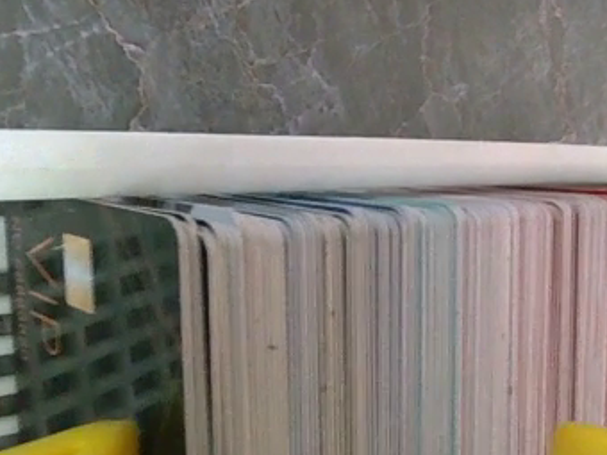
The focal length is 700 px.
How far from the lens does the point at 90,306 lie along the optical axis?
0.341 ft

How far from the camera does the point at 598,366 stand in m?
0.138

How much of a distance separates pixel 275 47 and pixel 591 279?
8.2 centimetres

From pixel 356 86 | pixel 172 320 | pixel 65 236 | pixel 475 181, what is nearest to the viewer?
pixel 172 320

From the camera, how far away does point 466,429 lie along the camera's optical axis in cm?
11.8

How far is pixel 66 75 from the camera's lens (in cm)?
13.0

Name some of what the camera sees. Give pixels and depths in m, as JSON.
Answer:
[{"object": "tray", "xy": [215, 161], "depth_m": 0.103}, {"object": "dark card", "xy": [125, 343], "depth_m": 0.097}]

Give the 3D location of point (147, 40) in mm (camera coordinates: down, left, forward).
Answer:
(-37, 30, 137)

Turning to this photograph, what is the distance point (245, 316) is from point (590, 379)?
8.2 cm

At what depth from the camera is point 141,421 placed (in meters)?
0.096

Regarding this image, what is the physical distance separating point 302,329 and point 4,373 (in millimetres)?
63

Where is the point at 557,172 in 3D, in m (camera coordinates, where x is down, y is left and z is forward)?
(-0.012, -0.055, 0.147)

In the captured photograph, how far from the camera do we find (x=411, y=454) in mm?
111

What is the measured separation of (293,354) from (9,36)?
0.251 feet

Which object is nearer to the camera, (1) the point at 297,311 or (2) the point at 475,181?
(1) the point at 297,311

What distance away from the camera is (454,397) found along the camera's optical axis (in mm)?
115

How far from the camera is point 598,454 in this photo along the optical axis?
7.9 centimetres

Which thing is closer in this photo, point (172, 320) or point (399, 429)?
point (172, 320)
